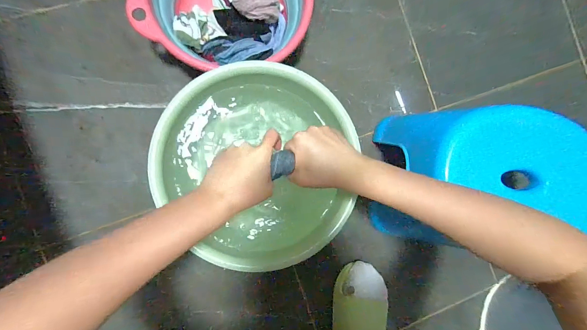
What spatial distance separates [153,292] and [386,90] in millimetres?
617

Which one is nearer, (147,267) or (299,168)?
(147,267)

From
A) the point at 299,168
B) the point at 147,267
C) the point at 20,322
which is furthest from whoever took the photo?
the point at 299,168

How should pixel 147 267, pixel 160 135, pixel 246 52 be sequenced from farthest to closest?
pixel 246 52 → pixel 160 135 → pixel 147 267

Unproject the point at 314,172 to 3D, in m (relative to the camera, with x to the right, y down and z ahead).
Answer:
(0.025, 0.009, 0.309)

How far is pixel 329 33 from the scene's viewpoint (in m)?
0.55

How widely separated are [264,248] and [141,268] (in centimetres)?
23.1

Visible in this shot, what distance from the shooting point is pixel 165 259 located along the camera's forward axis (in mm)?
233

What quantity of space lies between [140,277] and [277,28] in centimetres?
46.2

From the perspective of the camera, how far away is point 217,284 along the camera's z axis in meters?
0.53

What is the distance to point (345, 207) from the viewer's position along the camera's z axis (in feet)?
1.40

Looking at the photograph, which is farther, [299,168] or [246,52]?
[246,52]

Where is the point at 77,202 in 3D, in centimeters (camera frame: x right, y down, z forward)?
(-38.8, 6.7, 47.5)

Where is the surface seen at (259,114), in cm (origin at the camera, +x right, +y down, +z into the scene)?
(-6.3, -9.5, 49.4)

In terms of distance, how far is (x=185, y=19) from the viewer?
0.45m

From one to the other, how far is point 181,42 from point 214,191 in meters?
0.31

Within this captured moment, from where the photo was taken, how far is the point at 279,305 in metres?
0.53

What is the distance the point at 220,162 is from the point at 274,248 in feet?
0.66

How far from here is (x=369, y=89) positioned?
0.56 metres

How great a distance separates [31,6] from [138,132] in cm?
28.7

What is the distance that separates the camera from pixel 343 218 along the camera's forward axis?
1.373ft

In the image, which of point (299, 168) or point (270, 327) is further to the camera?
point (270, 327)

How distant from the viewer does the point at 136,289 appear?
0.21m
